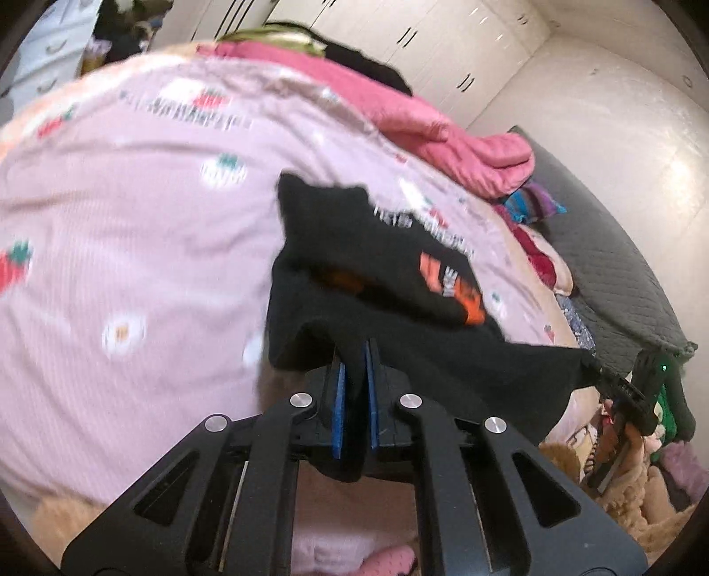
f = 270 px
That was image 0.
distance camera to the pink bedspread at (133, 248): 178 millimetres
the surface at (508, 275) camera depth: 677 millimetres
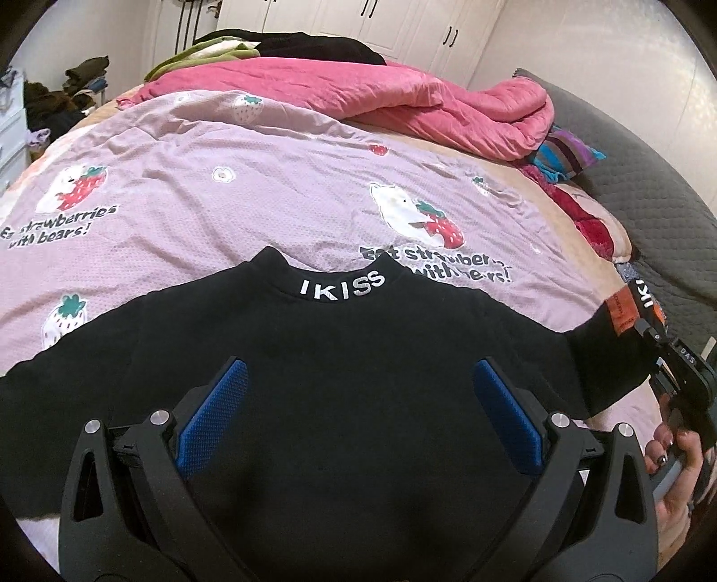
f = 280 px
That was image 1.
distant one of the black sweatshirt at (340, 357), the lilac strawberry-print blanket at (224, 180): the lilac strawberry-print blanket
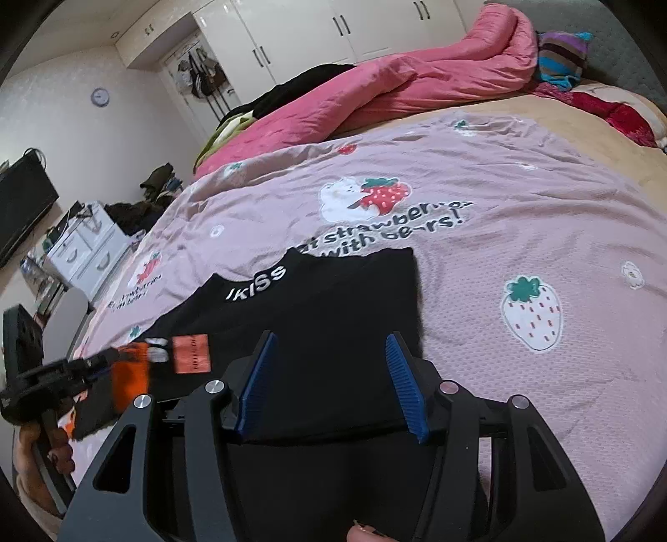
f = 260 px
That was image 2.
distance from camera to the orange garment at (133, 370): 208 millimetres
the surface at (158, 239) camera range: 635 millimetres
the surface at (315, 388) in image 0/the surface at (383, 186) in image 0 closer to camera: the surface at (315, 388) in image 0
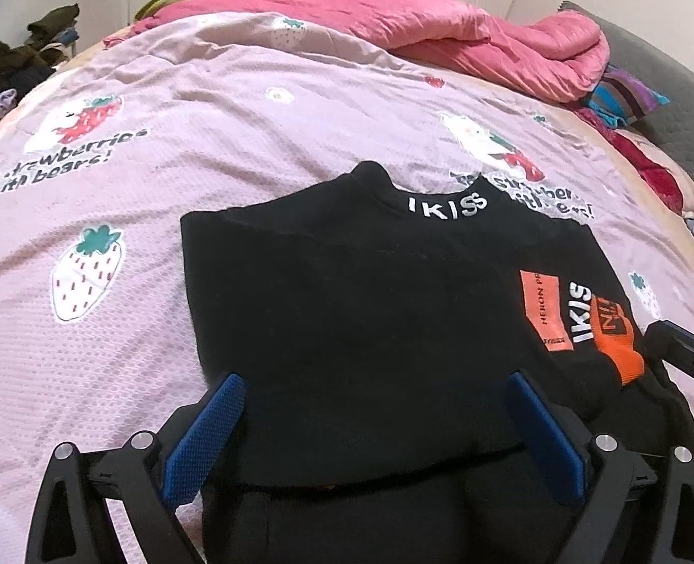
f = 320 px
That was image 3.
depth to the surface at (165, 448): 68 millimetres
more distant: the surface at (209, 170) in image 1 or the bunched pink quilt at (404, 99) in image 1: the bunched pink quilt at (404, 99) in image 1
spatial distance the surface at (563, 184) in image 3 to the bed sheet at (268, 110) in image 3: 414 millimetres
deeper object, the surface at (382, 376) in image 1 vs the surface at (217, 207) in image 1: the surface at (217, 207) in image 1
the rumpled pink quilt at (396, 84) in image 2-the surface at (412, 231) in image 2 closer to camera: the surface at (412, 231) in image 2
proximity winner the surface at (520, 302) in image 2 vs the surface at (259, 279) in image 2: the surface at (520, 302) in image 2
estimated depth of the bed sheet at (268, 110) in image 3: 302 millimetres
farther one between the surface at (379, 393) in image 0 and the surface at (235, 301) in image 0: the surface at (235, 301) in image 0
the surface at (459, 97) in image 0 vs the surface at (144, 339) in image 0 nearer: the surface at (144, 339) in image 0
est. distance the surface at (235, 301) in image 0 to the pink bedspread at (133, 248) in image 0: 108 millimetres
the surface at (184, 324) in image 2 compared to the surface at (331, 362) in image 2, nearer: the surface at (331, 362) in image 2
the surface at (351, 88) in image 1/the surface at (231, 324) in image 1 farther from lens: the surface at (351, 88) in image 1
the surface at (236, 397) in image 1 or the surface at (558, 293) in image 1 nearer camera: the surface at (236, 397) in image 1
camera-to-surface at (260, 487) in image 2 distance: 142 millimetres
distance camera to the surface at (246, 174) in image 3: 239 millimetres
